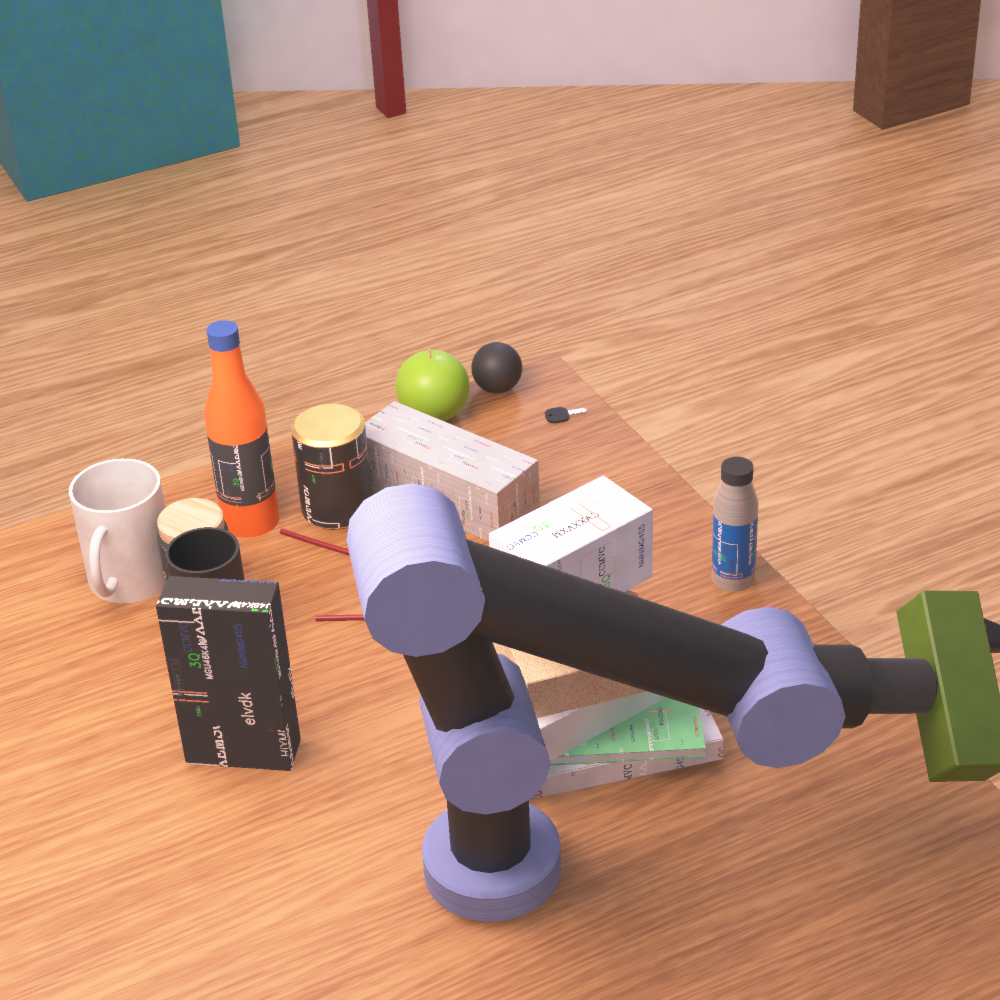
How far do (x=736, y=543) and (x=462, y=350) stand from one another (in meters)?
1.722

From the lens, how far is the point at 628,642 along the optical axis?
147.9cm

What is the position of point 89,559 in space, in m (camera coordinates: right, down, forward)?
(-0.387, 0.056, 1.879)

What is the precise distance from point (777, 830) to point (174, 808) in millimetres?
516

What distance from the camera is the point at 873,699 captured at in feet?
5.161

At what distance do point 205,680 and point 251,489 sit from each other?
33.4 centimetres

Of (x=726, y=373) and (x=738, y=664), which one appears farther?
(x=726, y=373)

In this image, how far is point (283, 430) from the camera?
11.088 feet

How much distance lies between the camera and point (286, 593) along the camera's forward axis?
195.0 centimetres

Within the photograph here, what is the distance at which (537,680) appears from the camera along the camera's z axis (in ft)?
5.427

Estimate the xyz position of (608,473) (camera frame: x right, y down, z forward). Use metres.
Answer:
(0.114, -0.028, 2.086)

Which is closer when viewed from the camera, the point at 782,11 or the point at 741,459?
the point at 741,459

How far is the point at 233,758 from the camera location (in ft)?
5.747

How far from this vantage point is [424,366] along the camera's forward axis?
2.132 m

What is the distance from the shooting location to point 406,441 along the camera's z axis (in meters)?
2.031

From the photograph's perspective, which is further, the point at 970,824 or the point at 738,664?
the point at 970,824

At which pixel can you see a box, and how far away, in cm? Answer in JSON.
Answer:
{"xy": [230, 672], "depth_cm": 168.9}

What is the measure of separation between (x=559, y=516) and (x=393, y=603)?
286 mm
